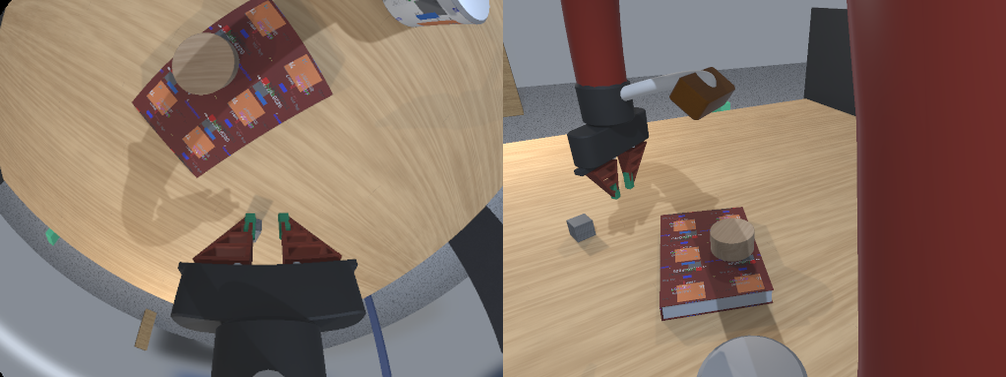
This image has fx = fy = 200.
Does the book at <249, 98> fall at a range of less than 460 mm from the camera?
Yes
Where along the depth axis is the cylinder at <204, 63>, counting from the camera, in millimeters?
151 mm from the camera.
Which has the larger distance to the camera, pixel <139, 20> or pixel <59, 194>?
Farther: pixel <59, 194>
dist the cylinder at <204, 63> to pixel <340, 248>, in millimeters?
Looks like 370 mm.
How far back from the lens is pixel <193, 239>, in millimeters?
That's 358 mm.
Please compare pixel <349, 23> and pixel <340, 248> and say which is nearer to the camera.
Pixel <349, 23> is closer.
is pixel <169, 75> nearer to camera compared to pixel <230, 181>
Yes
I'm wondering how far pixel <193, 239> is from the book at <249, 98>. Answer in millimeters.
Straight line: 271 mm.
